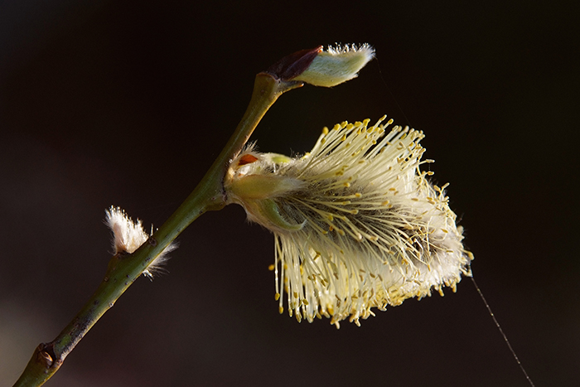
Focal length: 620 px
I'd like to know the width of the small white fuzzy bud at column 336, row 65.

5 mm

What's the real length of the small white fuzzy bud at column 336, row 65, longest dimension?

11 mm

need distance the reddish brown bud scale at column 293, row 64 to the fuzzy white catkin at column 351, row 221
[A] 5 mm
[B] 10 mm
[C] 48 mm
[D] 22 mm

[D] 22 mm

